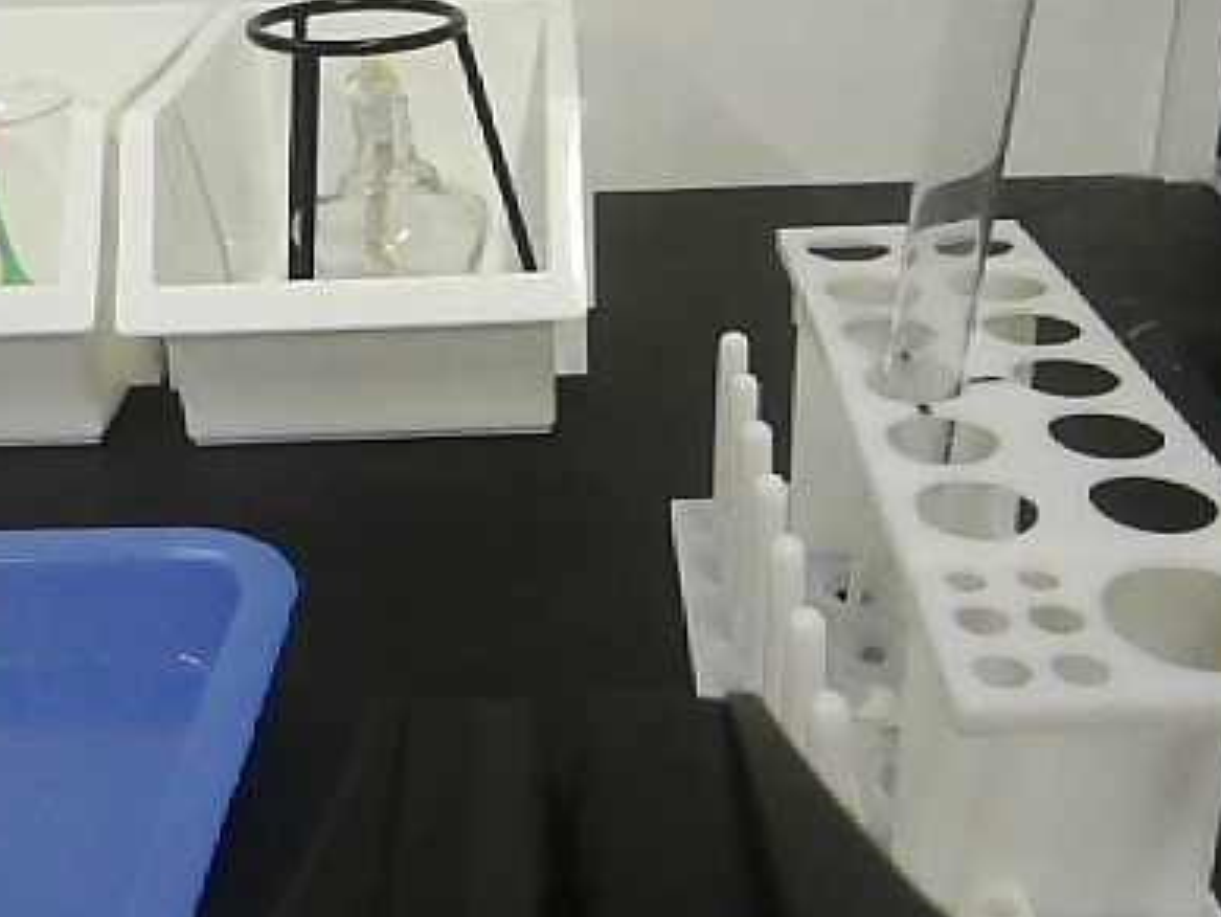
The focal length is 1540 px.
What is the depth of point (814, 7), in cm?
75.3
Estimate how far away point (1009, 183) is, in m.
0.778
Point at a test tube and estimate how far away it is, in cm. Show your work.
Position in the image: (984, 39)
Edges: (918, 183), (992, 196)
Apparent span = √((992 − 918)² + (196 − 183)²) = 75 px
Physical span ≈ 1.6 cm
Distance from the camera = focal length × physical span ÷ apparent span = 1540 × 1.6 ÷ 75 = 32.9 cm
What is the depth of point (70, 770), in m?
0.389
